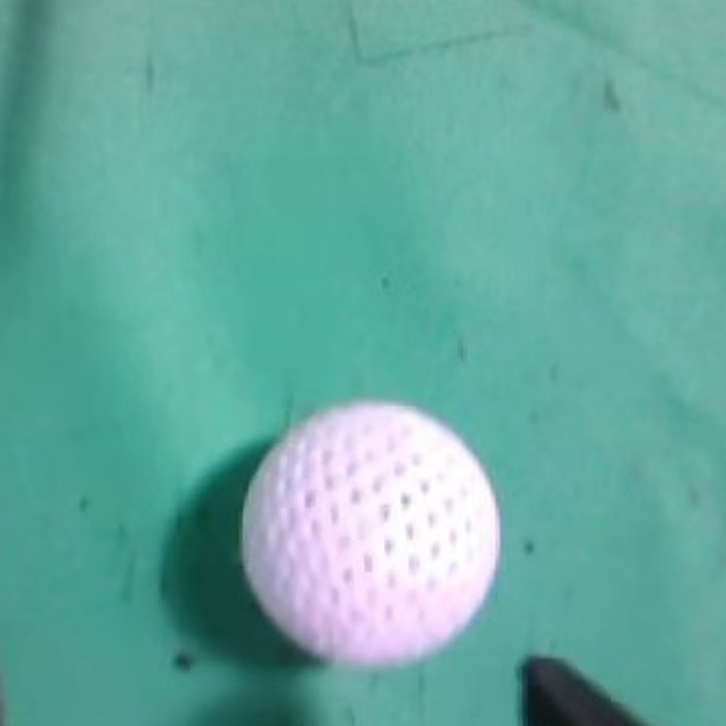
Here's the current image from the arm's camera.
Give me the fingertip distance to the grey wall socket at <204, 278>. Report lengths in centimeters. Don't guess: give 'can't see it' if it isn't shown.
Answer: can't see it
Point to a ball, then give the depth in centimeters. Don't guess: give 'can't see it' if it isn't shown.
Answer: <371, 528>, 14.3 cm
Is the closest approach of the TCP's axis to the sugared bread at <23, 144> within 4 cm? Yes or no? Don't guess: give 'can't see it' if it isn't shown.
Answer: can't see it
